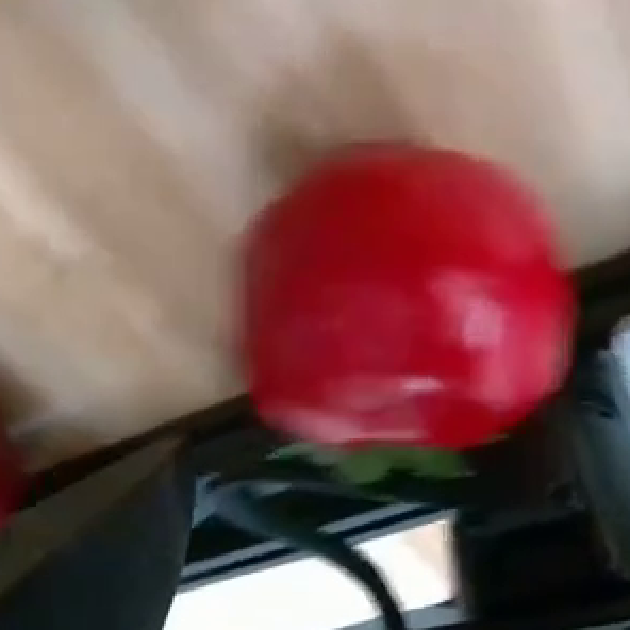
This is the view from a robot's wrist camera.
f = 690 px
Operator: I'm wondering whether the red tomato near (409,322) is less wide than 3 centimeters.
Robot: no
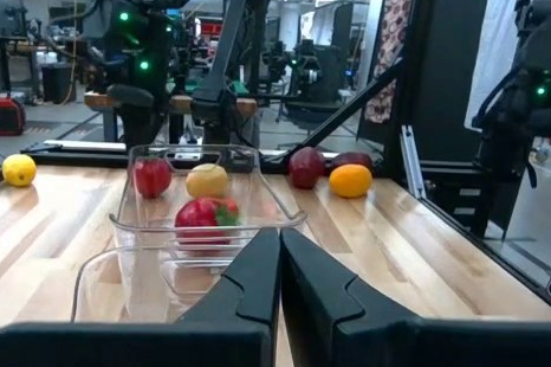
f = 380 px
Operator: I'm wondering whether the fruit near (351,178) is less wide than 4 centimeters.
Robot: no
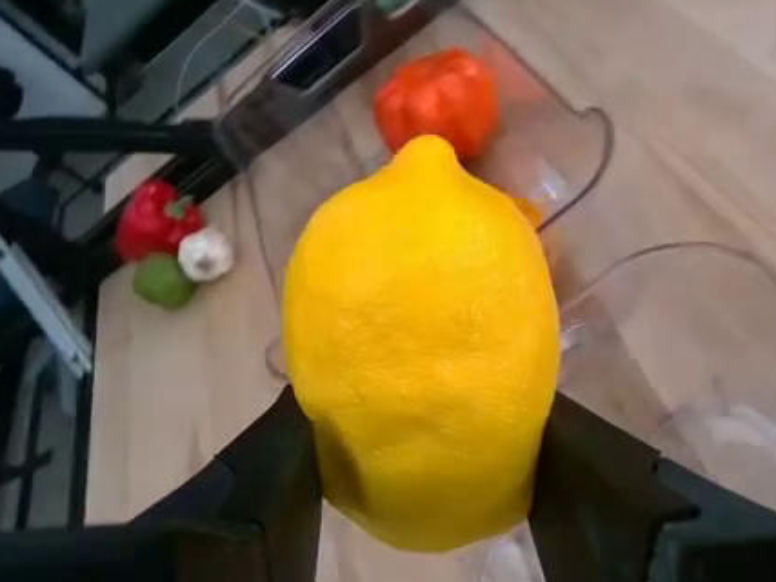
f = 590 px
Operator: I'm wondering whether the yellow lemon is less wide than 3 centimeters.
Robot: no
